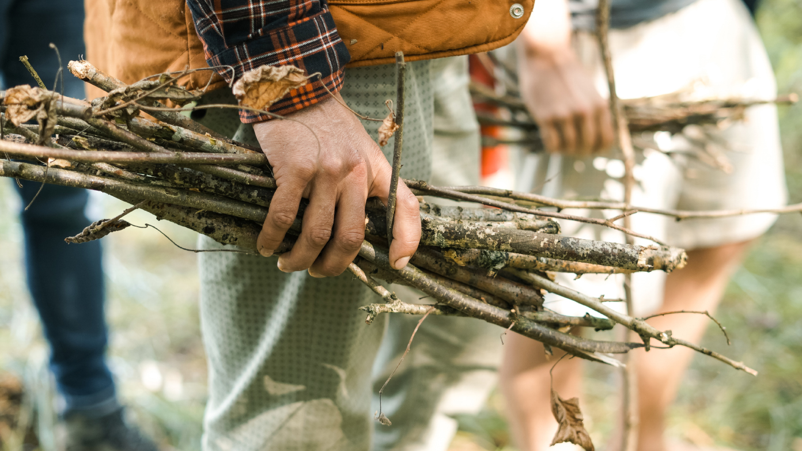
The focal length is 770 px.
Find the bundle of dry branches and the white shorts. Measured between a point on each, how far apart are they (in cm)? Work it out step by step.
Bundle of dry branches: at (634, 111), depth ≈ 109.5 cm
White shorts: at (680, 180), depth ≈ 114.6 cm
Offset across the image ≈ 12.9 cm
Depth offset = 114.6 − 109.5 = 5.1 cm
Straight-line distance = √(offset across the image² + depth offset²) = √(12.9² + 5.1²) = 13.9 cm
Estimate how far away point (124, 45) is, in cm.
77.6
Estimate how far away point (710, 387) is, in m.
1.533
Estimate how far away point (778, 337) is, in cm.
165.5
